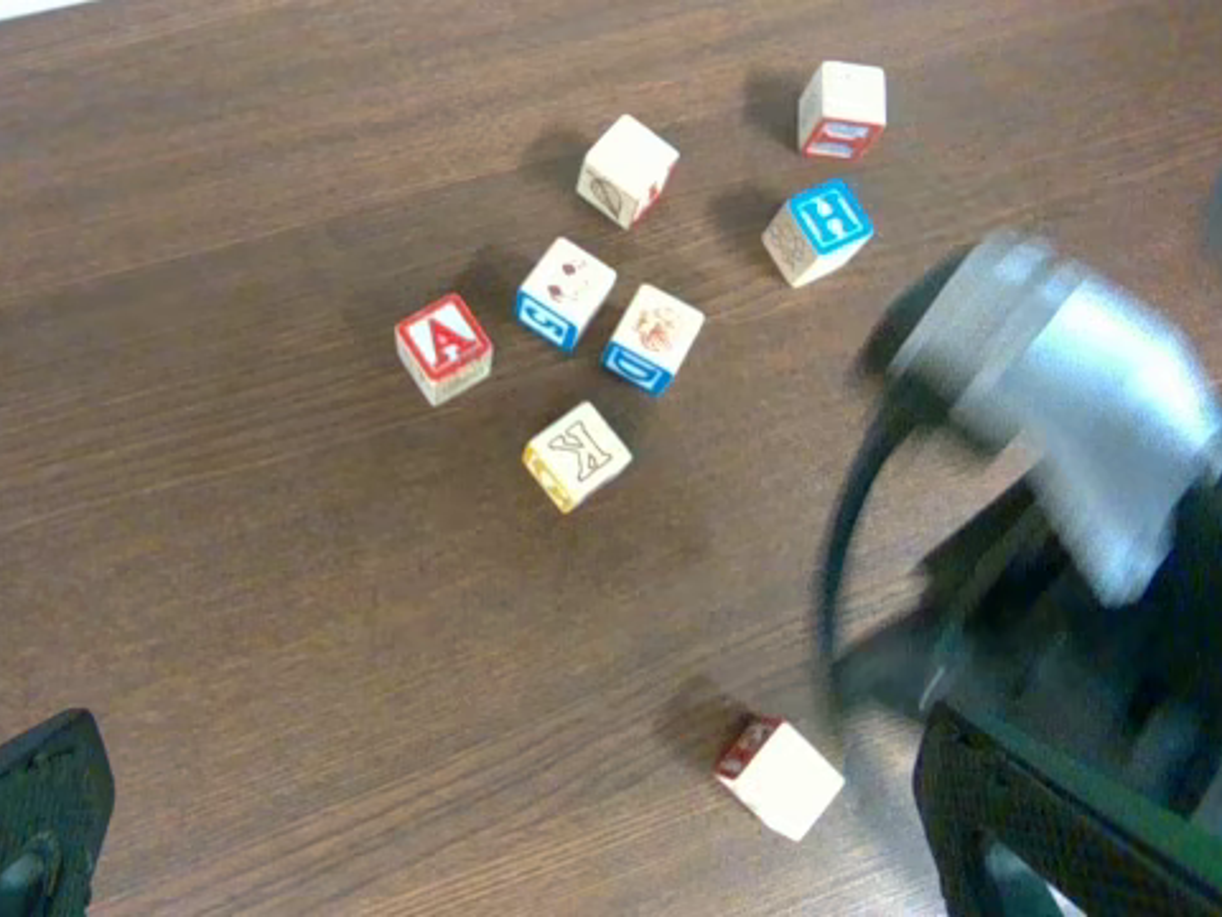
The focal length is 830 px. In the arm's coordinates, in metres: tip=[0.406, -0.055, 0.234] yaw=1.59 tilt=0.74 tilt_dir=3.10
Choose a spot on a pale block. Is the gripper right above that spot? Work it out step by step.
Pale block: pixel (576, 457)
Where the gripper would land: (480, 714)
Gap right in the image ≈ 0.035 m
Gap up in the image ≈ 0.099 m
Image right, in the arm's axes = (cos(yaw), sin(yaw)) = (cos(1.59), sin(1.59)) = (-0.019, 1.000)
Image up, in the arm's axes = (-sin(yaw), cos(yaw)) = (-1.000, -0.019)
Move = gap right × image right + gap up × image up = 0.035 × (-0.019, 1.000) + 0.099 × (-1.000, -0.019) = (-0.100, 0.033) m
New position = tip + move = (0.406, -0.055) + (-0.100, 0.033) = (0.306, -0.022) m
Length of the move = √((-0.100)² + 0.033²) = 0.105 m
Lined up (within 0.02 m)? 0.105 ≥ 0.02, so no
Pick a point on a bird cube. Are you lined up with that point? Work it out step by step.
Bird cube: pixel (632, 156)
Where the gripper would land: (480, 714)
Gap right in the image ≈ 0.062 m
Gap up in the image ≈ 0.240 m
Image right, in the arm's axes = (cos(yaw), sin(yaw)) = (cos(1.59), sin(1.59)) = (-0.019, 1.000)
Image up, in the arm's axes = (-sin(yaw), cos(yaw)) = (-1.000, -0.019)
Move = gap right × image right + gap up × image up = 0.062 × (-0.019, 1.000) + 0.240 × (-1.000, -0.019) = (-0.241, 0.057) m
New position = tip + move = (0.406, -0.055) + (-0.241, 0.057) = (0.165, 0.002) m
Length of the move = √((-0.241)² + 0.057²) = 0.248 m
Lined up (within 0.02 m)? 0.248 ≥ 0.02, so no
